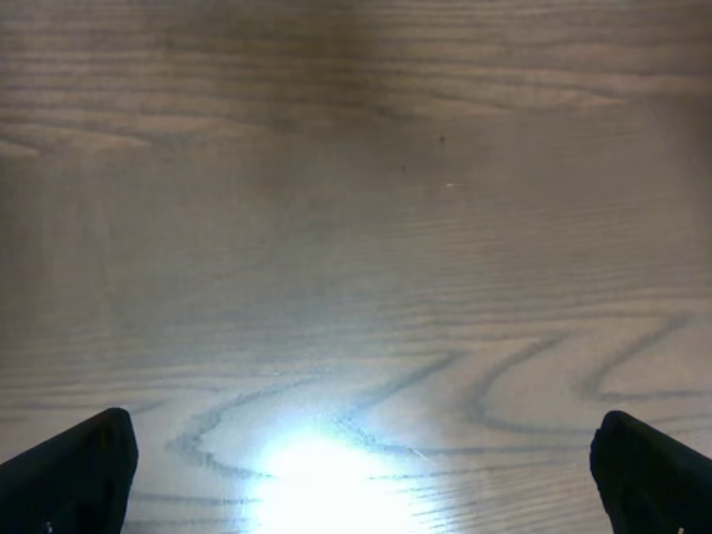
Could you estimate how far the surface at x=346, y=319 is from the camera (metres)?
Approximately 0.353 metres
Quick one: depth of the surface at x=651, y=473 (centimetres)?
Approximately 7.6 centimetres
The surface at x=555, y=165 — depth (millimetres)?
Approximately 377 millimetres
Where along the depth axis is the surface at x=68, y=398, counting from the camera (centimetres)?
Approximately 32.8 centimetres
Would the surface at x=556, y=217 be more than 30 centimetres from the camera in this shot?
Yep
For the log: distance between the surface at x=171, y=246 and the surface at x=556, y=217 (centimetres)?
Approximately 29.1 centimetres
